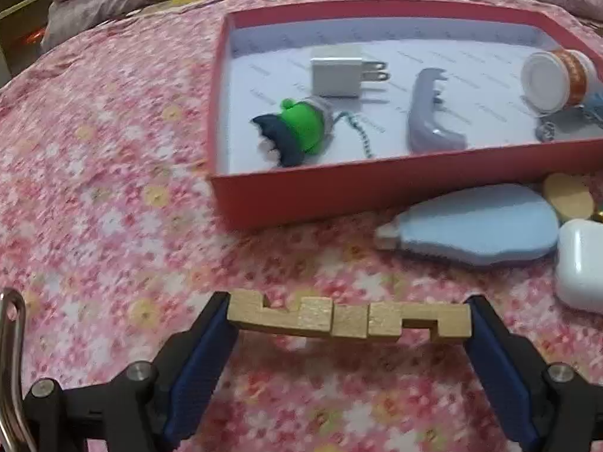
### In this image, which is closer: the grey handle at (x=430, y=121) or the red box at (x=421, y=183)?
red box

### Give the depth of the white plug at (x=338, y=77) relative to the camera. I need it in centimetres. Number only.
19.2

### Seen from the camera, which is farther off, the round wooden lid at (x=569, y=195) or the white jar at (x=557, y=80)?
white jar

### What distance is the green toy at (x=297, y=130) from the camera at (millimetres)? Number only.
159

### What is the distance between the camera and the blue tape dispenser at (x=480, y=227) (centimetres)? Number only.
13.5

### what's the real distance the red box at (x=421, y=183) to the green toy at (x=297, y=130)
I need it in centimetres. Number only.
6.0

